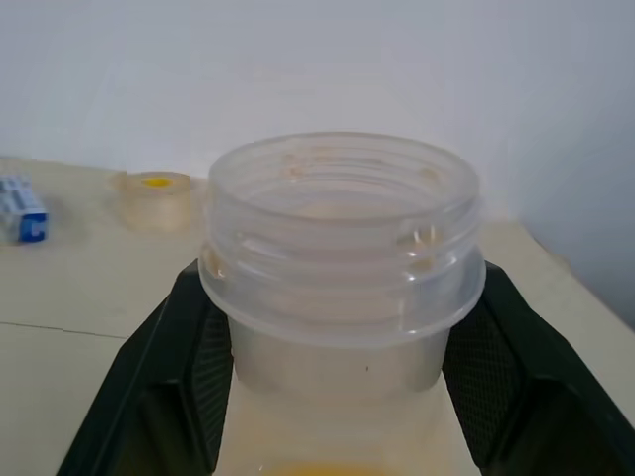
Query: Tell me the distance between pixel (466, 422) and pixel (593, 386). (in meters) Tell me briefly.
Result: The straight-line distance between pixel (466, 422) and pixel (593, 386) is 0.023 m.
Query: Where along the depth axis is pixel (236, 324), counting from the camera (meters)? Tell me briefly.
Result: The camera is separated from pixel (236, 324) by 0.069 m.
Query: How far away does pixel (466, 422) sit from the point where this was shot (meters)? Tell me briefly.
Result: The estimated depth of pixel (466, 422) from the camera is 0.072 m.
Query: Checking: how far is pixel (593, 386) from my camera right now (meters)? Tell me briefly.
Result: Pixel (593, 386) has a depth from the camera of 0.060 m.
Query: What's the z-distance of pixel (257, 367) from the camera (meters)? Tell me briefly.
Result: The camera sees pixel (257, 367) at a depth of 0.072 m.
